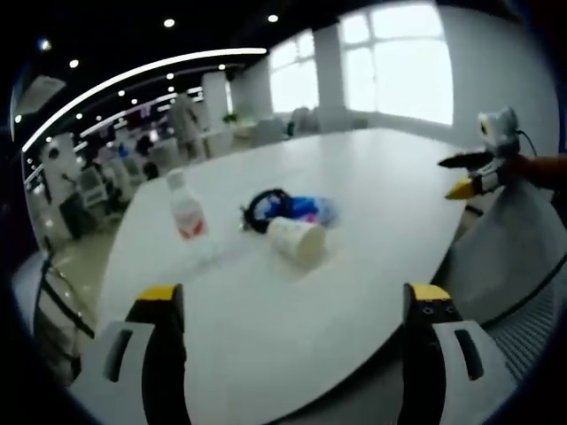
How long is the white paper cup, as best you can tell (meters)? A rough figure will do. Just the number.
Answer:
0.10
